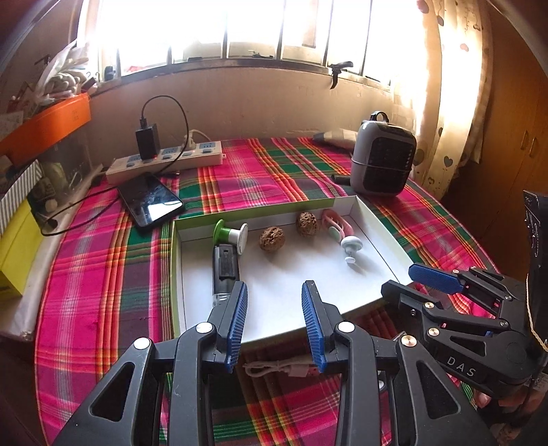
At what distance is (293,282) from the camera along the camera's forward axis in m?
0.214

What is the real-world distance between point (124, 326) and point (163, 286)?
0.207 ft

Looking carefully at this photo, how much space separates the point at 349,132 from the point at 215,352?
55.3 centimetres

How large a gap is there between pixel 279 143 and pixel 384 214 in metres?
0.319

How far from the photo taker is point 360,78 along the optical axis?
19.14 inches

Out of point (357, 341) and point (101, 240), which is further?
point (101, 240)

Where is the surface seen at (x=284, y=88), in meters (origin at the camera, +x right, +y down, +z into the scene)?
(0.029, -0.387, 0.469)

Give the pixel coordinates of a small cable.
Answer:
(277, 370)

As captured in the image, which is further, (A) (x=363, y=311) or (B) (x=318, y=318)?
(A) (x=363, y=311)

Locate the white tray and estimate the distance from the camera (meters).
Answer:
(284, 309), 0.191 meters

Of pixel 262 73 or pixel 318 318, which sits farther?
pixel 262 73

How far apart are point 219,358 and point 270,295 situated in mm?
136

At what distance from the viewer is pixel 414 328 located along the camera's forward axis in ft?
0.575

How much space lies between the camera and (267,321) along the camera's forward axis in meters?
0.180

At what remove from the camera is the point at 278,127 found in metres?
0.543

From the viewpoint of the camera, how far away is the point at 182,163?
364 mm

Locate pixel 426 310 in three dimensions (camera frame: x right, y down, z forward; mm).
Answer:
(99, 50, 103)

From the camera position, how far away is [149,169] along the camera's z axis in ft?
1.140

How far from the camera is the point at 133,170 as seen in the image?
0.335m
